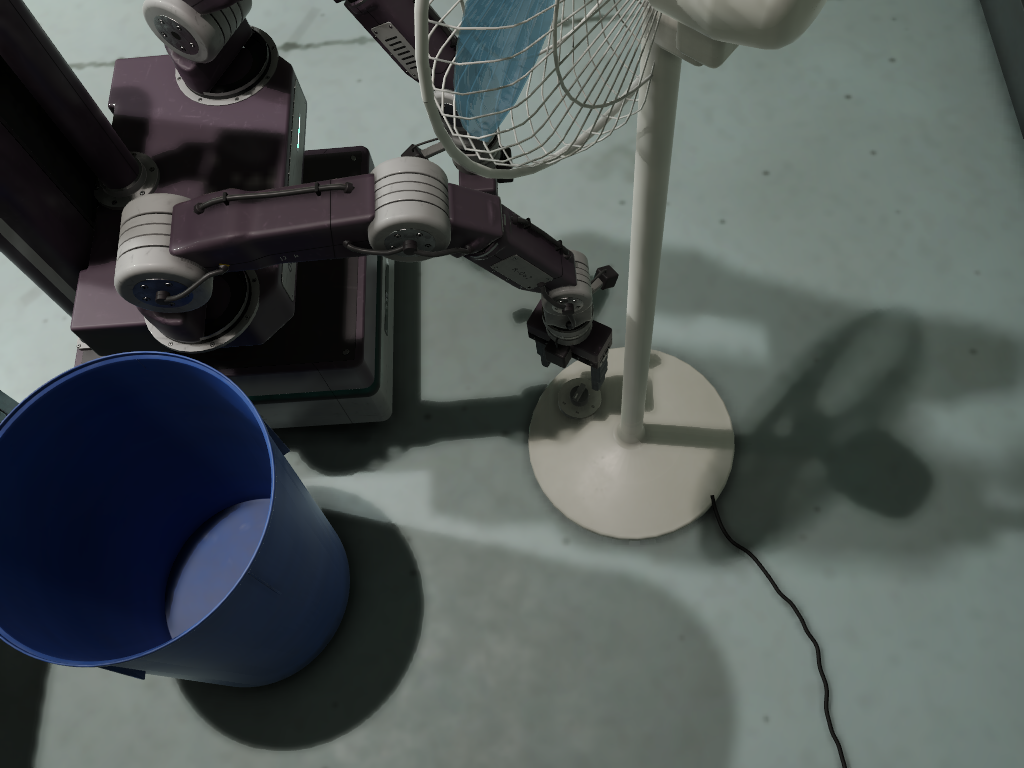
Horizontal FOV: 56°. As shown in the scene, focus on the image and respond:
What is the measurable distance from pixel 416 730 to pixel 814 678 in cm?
57.8

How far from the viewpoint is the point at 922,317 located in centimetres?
158.5

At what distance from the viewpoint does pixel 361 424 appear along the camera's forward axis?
5.223ft

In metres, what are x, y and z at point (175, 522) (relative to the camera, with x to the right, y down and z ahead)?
(-0.520, 0.214, 1.481)

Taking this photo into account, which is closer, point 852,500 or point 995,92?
point 852,500

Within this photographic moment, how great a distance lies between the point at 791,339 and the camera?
1589 mm

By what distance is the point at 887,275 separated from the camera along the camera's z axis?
1.62 m

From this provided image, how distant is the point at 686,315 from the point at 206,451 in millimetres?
804

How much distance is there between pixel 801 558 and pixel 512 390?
52.5 centimetres

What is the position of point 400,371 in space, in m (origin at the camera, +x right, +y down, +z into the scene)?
(-0.189, -0.021, 1.626)

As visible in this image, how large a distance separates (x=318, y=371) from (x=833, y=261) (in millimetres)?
891

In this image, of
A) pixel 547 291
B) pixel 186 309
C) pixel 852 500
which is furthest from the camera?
pixel 852 500

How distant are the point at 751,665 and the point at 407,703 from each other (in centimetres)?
50.4

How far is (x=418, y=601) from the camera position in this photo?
1464 mm

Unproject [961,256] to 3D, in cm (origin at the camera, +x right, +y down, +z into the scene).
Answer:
(76.2, -21.6, 162.4)

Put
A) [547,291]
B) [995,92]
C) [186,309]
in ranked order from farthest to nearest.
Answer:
[995,92] → [547,291] → [186,309]

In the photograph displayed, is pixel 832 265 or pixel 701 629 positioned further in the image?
pixel 832 265

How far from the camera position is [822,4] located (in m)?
0.62

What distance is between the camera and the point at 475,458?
1.55m

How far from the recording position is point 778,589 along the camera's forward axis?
1.42 metres

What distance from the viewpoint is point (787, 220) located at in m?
1.68

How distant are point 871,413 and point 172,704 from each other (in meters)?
1.17

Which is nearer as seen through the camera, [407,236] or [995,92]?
[407,236]
